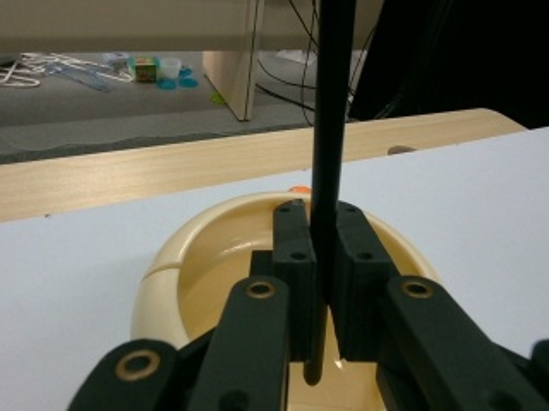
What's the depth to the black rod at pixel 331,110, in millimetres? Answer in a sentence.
From the lens, the black rod at pixel 331,110 is about 77 mm away.
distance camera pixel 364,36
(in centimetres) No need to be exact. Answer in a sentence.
The range from the camera to pixel 364,36 is 158 cm.
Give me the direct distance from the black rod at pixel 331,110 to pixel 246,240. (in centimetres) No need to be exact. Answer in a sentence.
The black rod at pixel 331,110 and pixel 246,240 are 9 cm apart.
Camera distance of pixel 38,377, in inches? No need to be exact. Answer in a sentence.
The camera is separated from pixel 38,377 by 7 in.
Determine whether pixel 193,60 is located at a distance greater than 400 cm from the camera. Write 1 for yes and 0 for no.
0
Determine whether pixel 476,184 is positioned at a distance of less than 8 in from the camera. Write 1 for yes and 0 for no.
0
